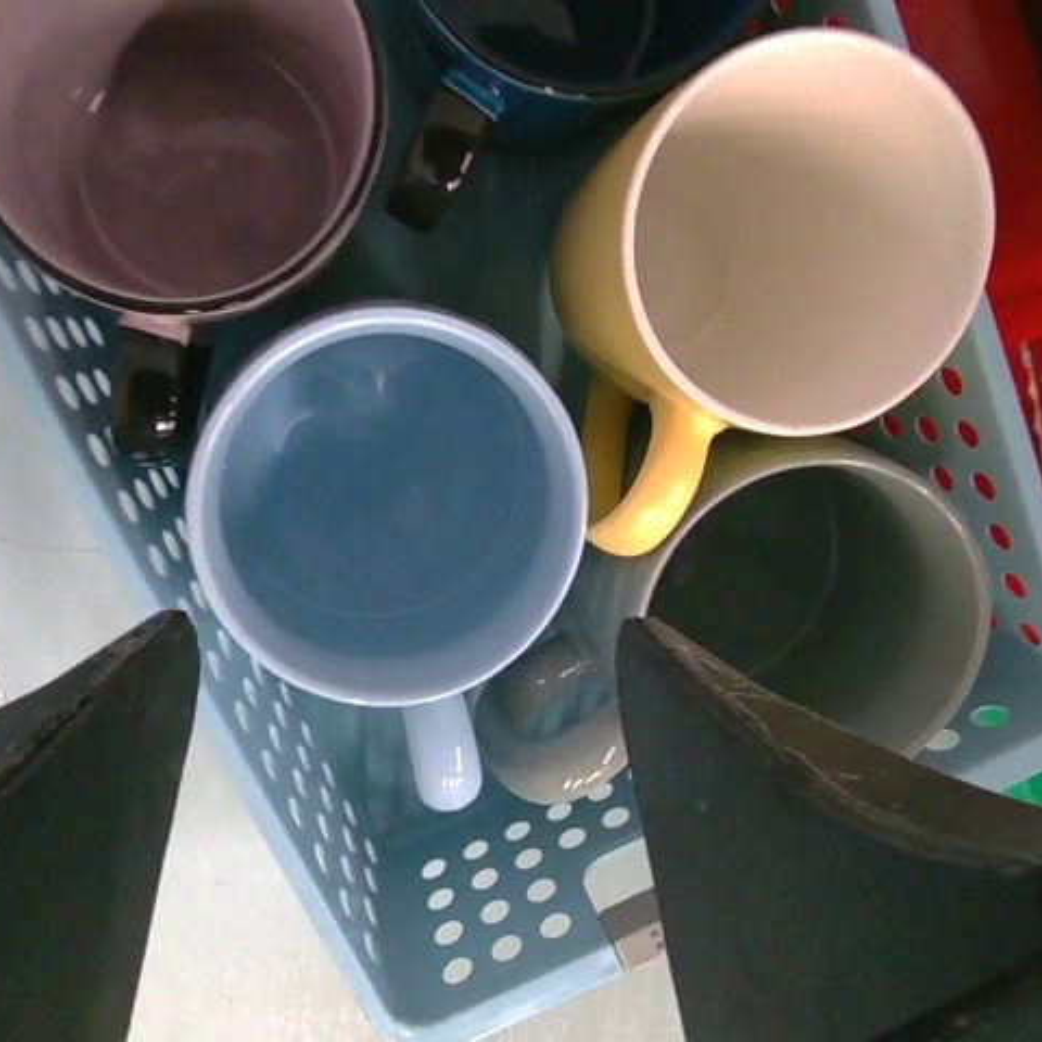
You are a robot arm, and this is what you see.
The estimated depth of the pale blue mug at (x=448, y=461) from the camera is 0.249 meters.
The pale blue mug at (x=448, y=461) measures 0.088 meters across.
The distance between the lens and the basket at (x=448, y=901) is 0.278 meters.
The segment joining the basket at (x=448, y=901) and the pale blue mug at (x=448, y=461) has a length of 0.132 meters.
